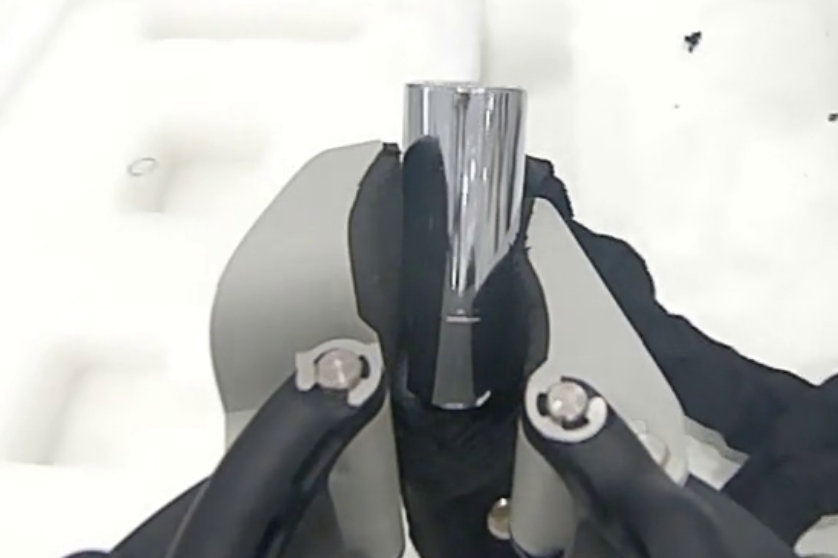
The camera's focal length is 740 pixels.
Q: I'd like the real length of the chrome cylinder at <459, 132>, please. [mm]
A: 49 mm
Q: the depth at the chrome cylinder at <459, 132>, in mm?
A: 106 mm
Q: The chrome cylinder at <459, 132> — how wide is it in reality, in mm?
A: 16 mm
